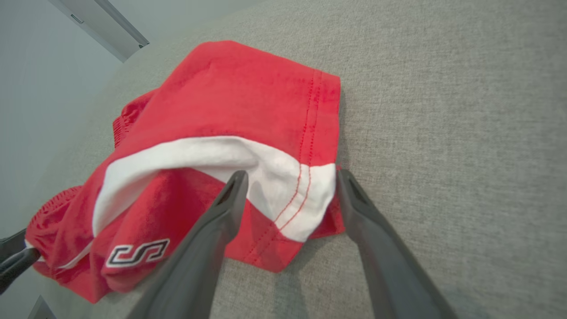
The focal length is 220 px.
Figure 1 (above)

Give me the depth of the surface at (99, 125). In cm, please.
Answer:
33.8
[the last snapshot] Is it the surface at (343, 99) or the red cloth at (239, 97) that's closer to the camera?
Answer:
red cloth at (239, 97)
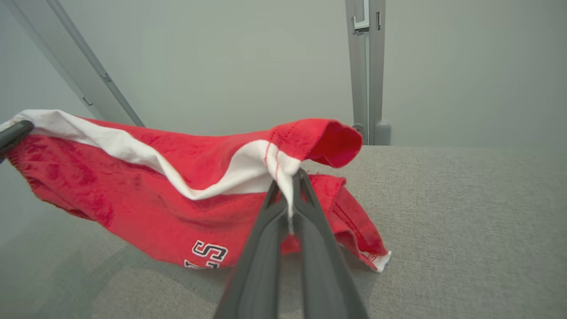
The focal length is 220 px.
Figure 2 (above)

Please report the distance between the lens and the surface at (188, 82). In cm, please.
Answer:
76.2
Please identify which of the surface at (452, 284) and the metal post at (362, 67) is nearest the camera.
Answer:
surface at (452, 284)
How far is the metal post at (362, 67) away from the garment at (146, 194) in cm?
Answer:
52.3
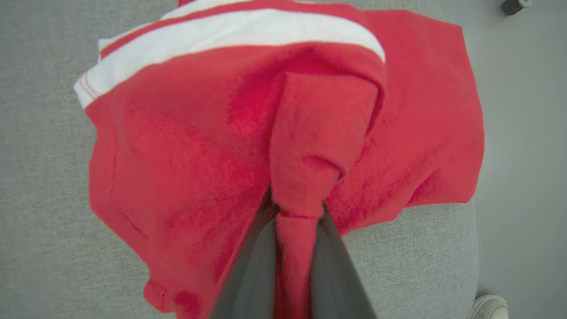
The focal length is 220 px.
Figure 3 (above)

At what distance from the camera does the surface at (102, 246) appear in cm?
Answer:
14.9
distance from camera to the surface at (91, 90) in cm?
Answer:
11.6
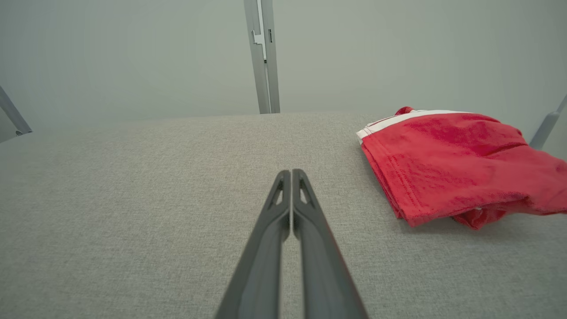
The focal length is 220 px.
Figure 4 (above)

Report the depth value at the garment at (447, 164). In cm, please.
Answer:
20.9
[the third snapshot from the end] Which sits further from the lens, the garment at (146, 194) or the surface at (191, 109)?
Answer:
surface at (191, 109)
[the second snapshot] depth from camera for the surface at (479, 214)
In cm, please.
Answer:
21.3
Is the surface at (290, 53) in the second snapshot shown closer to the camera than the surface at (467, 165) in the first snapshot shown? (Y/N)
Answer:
N
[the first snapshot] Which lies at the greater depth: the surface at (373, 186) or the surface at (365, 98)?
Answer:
surface at (365, 98)
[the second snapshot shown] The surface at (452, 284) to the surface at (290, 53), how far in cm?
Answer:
55.1
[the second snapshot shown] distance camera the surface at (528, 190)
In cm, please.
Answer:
22.3
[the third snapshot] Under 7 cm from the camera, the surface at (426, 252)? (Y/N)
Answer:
N
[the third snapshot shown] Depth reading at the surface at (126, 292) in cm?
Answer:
15.3
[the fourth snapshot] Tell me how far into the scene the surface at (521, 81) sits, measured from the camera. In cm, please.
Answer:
67.6
